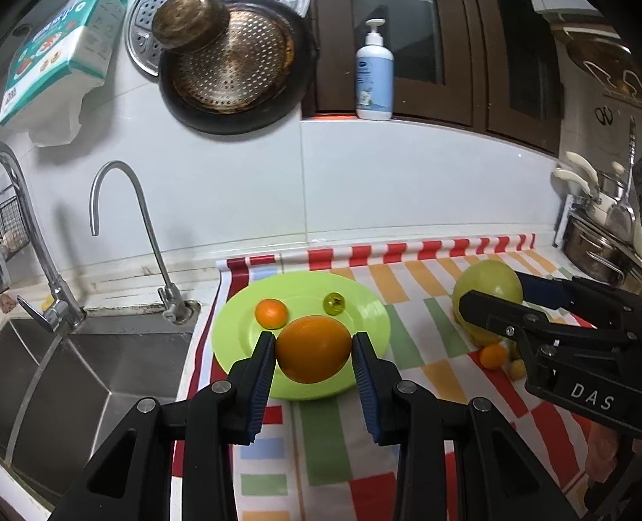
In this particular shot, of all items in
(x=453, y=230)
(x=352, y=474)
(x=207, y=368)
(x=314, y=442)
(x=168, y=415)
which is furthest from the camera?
(x=453, y=230)

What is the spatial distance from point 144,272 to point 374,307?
404 mm

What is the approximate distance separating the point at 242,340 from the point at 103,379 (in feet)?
0.79

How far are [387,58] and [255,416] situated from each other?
45.2 cm

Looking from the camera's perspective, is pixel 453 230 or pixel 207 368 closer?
pixel 207 368

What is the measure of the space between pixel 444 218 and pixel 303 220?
271 mm

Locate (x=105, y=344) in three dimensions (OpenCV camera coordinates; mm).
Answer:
(-361, 136, 302)

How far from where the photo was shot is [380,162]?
15.25 inches

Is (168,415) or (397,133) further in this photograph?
(397,133)

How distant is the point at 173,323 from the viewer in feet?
1.15

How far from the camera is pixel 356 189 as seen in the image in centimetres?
40.5

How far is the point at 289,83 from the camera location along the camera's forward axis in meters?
0.28

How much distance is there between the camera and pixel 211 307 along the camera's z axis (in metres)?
0.36

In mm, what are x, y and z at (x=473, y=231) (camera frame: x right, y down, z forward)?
(319, -64, 472)

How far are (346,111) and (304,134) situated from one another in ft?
0.37

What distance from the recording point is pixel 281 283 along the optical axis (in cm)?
38.2

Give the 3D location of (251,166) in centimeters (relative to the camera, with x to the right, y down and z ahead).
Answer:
(-10.3, -14.2, 36.1)

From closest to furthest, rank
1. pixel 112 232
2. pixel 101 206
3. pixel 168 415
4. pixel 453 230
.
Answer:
pixel 168 415 → pixel 101 206 → pixel 112 232 → pixel 453 230

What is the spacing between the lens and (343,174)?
0.39 meters

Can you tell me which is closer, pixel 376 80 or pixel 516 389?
pixel 516 389

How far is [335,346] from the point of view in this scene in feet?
0.35

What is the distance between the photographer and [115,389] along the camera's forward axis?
238 mm

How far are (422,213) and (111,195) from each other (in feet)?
1.84
